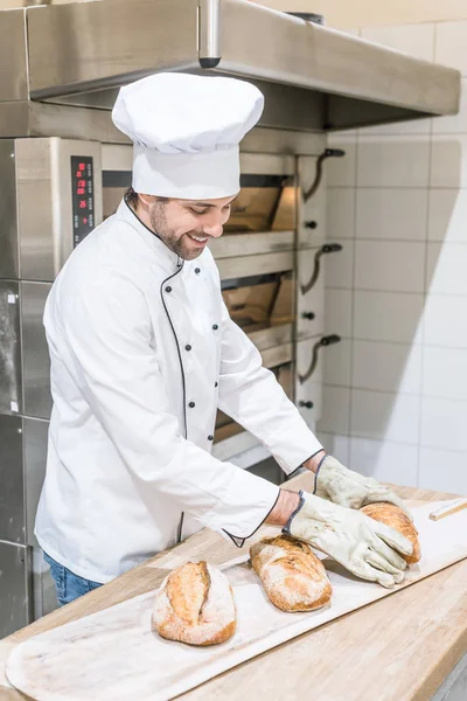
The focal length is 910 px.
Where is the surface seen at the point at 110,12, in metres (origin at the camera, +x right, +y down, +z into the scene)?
(-0.24, -0.67, 1.79)

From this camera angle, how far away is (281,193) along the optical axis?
9.61 feet

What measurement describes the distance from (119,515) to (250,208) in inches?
55.6

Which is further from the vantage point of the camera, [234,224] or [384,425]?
[384,425]

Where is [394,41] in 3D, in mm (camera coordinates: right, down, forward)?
(538, -1036, 3041)

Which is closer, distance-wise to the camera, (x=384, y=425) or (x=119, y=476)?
(x=119, y=476)

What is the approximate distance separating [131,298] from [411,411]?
1.94 meters

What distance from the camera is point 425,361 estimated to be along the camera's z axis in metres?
3.18

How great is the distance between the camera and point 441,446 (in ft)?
10.5

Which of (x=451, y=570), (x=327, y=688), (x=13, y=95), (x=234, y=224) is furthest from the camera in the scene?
(x=234, y=224)

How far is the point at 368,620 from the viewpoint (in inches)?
53.8

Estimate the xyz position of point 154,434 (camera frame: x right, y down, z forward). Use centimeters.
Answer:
(-13, 13, 147)

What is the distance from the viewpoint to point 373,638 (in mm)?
1314

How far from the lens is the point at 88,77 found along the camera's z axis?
183 centimetres

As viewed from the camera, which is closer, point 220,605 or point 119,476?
point 220,605

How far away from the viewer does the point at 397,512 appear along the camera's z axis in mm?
1637

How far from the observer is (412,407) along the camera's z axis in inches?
128

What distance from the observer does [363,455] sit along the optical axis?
11.0ft

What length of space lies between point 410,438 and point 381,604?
1885 mm

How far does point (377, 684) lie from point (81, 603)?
1.60 feet

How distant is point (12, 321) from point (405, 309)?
1.57 metres

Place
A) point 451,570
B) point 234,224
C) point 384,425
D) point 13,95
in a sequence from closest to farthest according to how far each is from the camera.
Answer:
point 451,570, point 13,95, point 234,224, point 384,425

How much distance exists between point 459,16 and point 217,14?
155 cm
